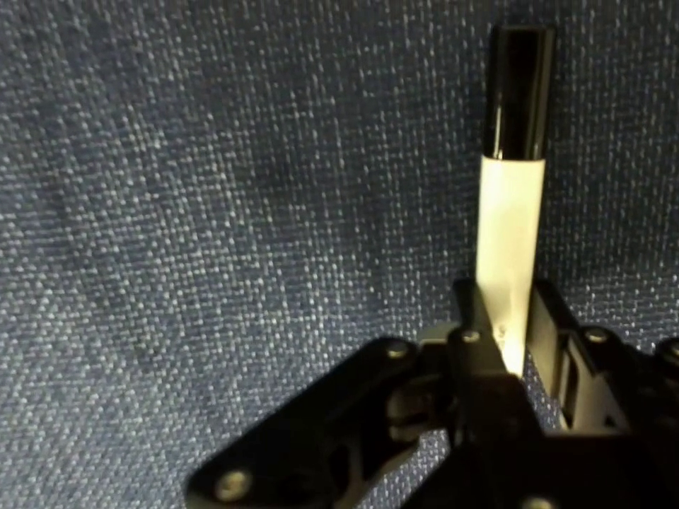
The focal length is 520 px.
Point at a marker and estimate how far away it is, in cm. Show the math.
Pixel: (520, 62)
Endpoints: (480, 197), (540, 202)
Size in the image = sqrt((540 - 480)^2 + (202 - 197)^2) = 60 px
Real size ≈ 1.7 cm
Depth = focal length * real size / size in the image = 520 * 1.7 / 60 = 14.7 cm
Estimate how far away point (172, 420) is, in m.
0.190
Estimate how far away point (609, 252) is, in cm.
16.2
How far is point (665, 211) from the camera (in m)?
0.157
